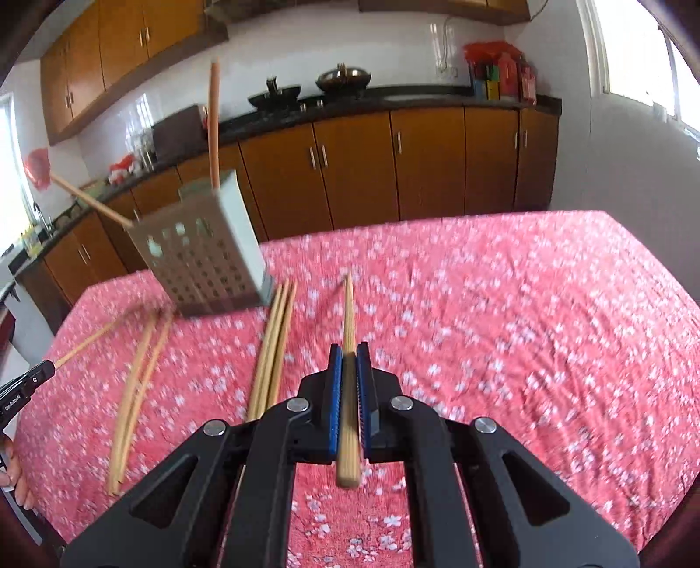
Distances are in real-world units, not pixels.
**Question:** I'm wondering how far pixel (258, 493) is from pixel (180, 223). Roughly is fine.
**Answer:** 25 centimeters.

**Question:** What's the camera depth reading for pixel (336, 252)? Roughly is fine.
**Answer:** 36 centimeters.

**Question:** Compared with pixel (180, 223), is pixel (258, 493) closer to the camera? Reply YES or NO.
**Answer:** YES.

